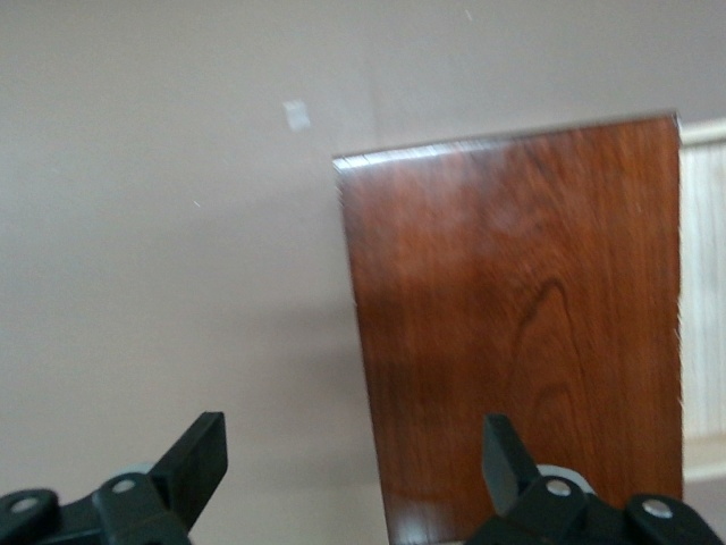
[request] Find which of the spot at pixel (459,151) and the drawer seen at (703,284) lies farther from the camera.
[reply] The drawer seen at (703,284).
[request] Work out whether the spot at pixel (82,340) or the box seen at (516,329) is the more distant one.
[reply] Probably the spot at pixel (82,340).
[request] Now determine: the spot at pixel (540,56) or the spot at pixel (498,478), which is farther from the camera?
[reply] The spot at pixel (540,56) sits farther back.
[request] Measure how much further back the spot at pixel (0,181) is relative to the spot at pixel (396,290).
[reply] It's 20.9 centimeters farther away.
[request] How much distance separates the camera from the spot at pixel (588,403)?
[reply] Somewhere near 36.2 centimeters.
